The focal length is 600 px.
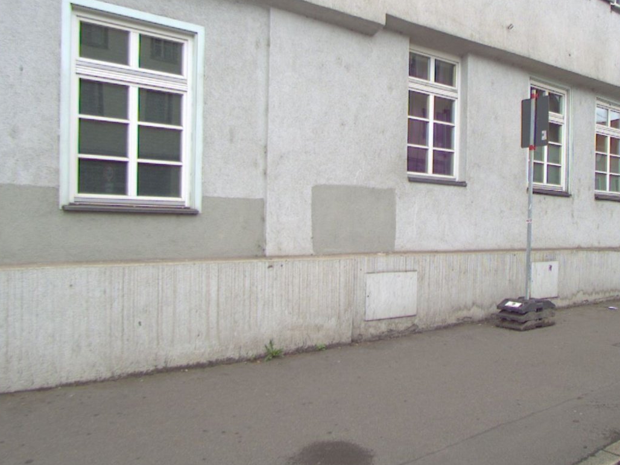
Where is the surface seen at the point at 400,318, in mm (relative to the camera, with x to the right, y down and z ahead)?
(1103, 998, 7192)

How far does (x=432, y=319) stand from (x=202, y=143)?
3576mm

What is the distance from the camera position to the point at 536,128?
926 centimetres

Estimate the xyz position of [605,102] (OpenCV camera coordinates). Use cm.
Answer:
(527, -223, 1026)

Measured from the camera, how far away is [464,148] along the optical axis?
26.2 feet

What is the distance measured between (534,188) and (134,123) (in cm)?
601

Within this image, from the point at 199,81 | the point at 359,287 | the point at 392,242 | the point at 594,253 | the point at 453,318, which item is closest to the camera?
the point at 199,81

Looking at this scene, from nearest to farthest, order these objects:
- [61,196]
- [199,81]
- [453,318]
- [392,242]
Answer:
[61,196] → [199,81] → [392,242] → [453,318]

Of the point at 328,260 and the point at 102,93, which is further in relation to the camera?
the point at 328,260

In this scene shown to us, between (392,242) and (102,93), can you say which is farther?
(392,242)

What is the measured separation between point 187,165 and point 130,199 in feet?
2.08

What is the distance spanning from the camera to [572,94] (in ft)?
37.4

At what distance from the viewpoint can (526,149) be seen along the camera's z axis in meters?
7.79

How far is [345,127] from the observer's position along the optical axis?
684 cm

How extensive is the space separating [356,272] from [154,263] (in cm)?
233

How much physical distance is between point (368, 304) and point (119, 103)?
336 cm

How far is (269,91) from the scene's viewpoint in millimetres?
6233

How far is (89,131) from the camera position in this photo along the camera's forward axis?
5390mm

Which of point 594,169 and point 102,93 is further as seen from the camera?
point 594,169

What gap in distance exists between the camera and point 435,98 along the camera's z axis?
8.14 m

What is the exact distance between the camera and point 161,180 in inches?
225

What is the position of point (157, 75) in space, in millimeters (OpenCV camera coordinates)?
(-1410, -1413, 5723)

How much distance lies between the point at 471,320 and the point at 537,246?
1.85 metres
